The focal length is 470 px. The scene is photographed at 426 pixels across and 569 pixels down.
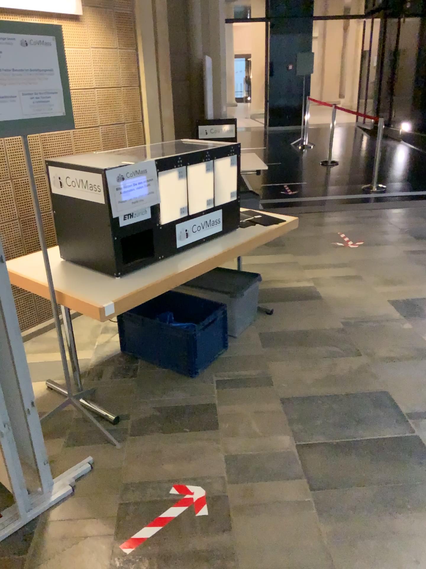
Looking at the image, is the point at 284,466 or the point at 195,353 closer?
the point at 284,466

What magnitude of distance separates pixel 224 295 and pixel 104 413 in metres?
1.09

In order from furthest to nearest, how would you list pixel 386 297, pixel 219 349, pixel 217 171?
pixel 386 297 → pixel 219 349 → pixel 217 171

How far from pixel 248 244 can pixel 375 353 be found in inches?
41.2

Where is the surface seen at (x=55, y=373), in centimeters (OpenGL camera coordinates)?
(-93, -57, -281)

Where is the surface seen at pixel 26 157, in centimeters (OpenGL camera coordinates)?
(-115, 74, -292)

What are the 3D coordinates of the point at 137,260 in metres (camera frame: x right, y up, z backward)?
(-0.37, 0.09, -2.35)

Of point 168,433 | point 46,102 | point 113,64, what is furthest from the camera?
point 113,64

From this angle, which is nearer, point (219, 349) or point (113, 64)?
point (219, 349)

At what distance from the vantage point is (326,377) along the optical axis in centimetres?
269

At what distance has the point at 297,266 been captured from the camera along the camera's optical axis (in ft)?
14.2

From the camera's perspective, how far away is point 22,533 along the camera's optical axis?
5.93 feet

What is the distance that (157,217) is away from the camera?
2.38 meters

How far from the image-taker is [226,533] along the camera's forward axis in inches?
70.0

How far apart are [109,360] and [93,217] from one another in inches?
43.3

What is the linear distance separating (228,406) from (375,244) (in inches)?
118

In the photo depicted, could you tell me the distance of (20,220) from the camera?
3.00 metres

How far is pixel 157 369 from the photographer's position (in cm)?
286

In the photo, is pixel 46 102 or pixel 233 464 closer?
pixel 46 102

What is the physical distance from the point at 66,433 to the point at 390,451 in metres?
1.53

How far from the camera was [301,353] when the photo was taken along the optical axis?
2947 millimetres

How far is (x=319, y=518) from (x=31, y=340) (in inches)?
88.1

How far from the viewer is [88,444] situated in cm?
224
